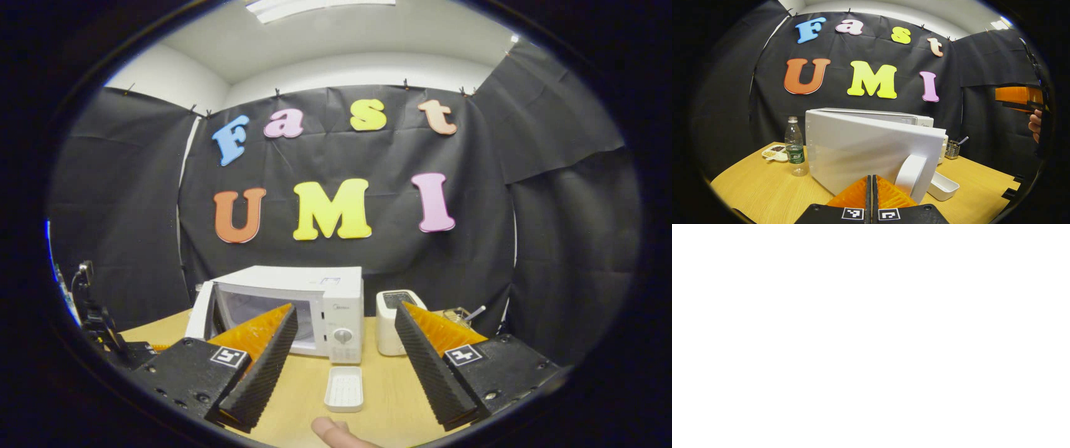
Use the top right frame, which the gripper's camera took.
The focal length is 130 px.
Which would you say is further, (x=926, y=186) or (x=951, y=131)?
(x=951, y=131)

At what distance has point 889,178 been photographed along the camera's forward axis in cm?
13.5

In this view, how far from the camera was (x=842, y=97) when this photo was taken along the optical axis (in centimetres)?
75.6

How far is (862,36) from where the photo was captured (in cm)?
79.7

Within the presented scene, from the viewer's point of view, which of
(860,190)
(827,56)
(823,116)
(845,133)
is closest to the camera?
(860,190)

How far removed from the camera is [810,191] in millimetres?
231

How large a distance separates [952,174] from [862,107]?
656 millimetres

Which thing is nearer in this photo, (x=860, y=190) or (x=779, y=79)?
(x=860, y=190)

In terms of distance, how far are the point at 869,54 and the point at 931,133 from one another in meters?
0.864

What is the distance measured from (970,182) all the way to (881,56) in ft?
3.241

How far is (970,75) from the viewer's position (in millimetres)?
853

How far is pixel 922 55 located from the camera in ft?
2.910

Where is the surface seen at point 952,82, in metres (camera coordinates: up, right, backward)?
(0.310, 0.698, -0.875)

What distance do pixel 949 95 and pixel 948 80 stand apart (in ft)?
0.525

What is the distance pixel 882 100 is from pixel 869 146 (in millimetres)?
691

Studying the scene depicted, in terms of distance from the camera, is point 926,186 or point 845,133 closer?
point 926,186

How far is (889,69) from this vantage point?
0.842 m

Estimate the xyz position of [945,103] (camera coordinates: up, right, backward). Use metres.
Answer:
(0.096, 0.594, -0.859)

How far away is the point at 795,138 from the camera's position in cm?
30.3

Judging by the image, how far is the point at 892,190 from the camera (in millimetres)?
92

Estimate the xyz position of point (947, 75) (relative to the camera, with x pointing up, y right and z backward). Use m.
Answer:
(0.393, 0.666, -0.896)

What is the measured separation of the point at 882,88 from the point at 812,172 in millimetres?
703

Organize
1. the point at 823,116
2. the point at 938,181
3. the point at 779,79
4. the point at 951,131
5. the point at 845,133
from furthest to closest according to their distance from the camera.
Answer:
the point at 951,131 > the point at 779,79 > the point at 938,181 > the point at 823,116 > the point at 845,133
